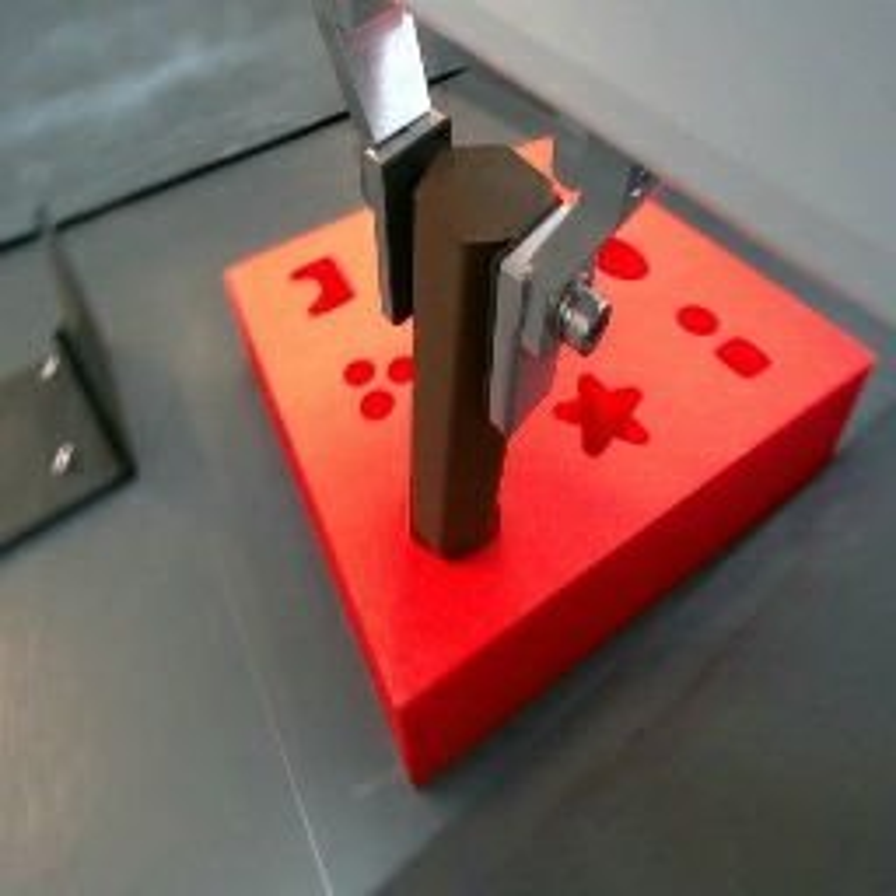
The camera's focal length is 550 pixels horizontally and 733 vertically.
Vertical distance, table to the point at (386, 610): 0.049 metres
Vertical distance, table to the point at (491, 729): 0.000 metres
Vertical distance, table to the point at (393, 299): 0.117 metres
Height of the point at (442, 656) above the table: 0.049 metres
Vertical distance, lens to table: 0.200 metres
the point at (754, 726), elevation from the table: 0.057 metres
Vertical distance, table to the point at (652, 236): 0.049 metres
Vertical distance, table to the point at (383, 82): 0.159 metres
